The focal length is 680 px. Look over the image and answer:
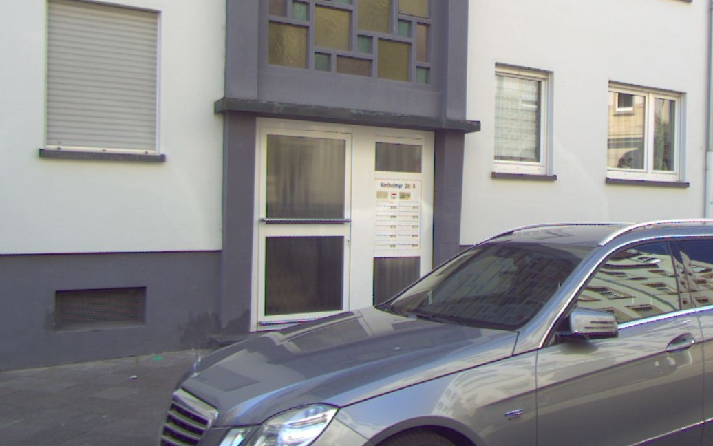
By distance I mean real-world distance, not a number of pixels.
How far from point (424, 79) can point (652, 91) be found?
428 cm

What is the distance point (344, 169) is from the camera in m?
7.79

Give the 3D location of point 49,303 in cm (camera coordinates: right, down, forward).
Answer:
(-280, 71, 674)

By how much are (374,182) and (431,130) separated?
0.98m

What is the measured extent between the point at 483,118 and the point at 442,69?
93cm

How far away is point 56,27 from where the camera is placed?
6.64 m

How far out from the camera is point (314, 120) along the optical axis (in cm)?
762

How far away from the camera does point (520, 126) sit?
9089 millimetres

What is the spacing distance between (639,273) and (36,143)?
5386mm

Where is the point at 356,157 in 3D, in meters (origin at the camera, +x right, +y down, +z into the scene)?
(0.03, -0.73, 7.84)

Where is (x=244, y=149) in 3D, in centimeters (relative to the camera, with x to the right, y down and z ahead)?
(-110, -72, 704)

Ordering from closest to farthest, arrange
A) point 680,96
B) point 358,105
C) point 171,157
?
point 171,157 < point 358,105 < point 680,96

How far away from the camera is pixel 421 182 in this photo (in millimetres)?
8231

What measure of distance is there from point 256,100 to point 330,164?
9.22 ft

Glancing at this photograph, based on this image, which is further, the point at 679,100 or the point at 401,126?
the point at 679,100

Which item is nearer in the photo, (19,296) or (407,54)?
(19,296)

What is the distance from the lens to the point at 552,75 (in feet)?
29.4

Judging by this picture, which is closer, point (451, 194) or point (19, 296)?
point (19, 296)

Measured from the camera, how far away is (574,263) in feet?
10.9

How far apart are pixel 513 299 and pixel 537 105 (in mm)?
4915

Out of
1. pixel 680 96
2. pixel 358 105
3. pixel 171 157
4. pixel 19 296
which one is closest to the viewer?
pixel 19 296

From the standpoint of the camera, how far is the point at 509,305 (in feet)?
15.5

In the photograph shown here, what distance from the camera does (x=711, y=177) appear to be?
10354 millimetres
